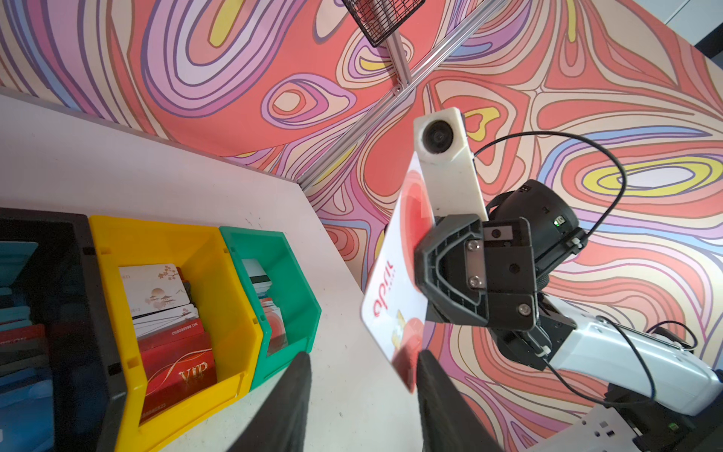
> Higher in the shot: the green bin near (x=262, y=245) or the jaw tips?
In the shot, the green bin near (x=262, y=245) appears higher than the jaw tips.
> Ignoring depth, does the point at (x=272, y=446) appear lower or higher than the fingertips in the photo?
The point at (x=272, y=446) is lower in the photo.
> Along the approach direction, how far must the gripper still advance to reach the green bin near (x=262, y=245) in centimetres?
Estimated 29cm.
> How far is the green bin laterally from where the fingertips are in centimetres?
Looks like 16cm to the left.
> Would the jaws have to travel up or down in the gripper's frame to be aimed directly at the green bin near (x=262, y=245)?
You'd move down.
